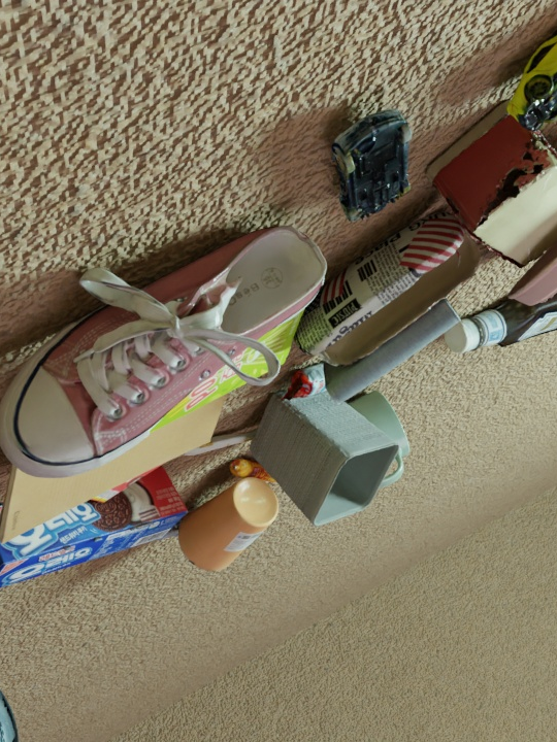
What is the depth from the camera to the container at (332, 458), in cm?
94.4
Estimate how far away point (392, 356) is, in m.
0.83
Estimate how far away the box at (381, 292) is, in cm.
76.1
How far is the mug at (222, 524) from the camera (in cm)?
107.5
